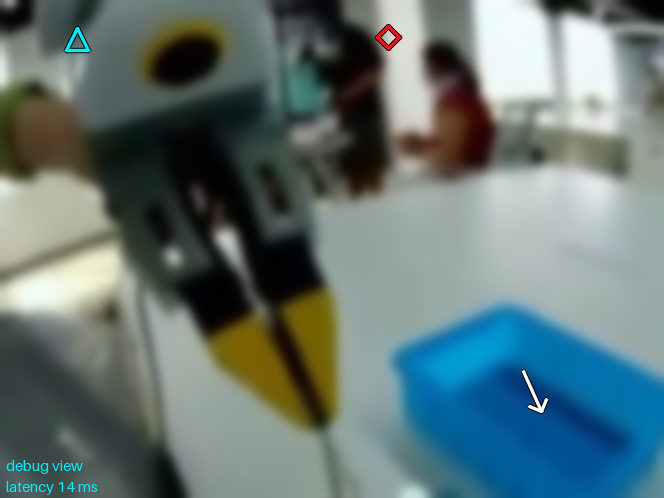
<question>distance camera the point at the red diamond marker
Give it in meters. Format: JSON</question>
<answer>{"answer_m": 3.82}</answer>
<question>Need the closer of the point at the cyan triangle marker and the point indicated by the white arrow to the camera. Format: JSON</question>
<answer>{"answer": "point at the cyan triangle marker"}</answer>
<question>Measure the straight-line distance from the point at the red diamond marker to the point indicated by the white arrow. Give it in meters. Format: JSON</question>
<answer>{"answer_m": 4.11}</answer>
